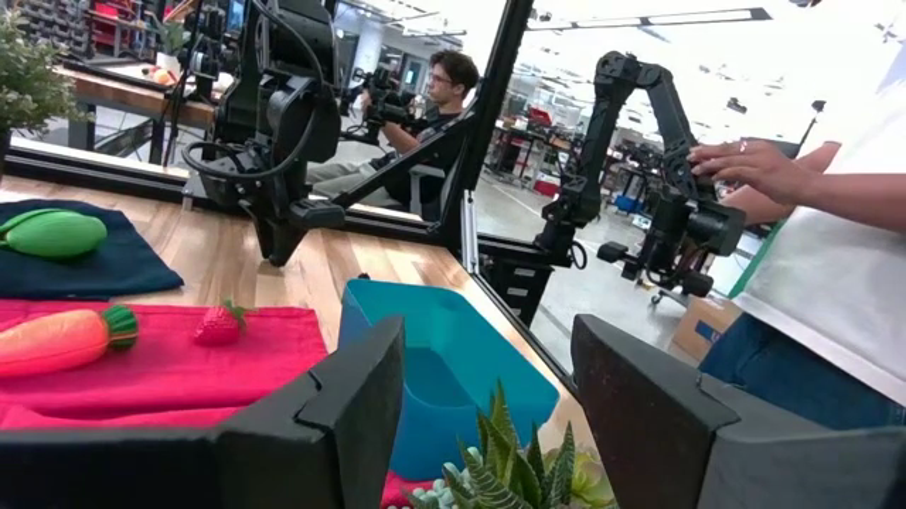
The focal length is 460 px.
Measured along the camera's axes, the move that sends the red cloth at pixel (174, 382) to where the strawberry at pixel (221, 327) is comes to 0cm right, 3cm up and 6cm forward.
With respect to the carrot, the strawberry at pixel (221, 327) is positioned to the right in the frame.
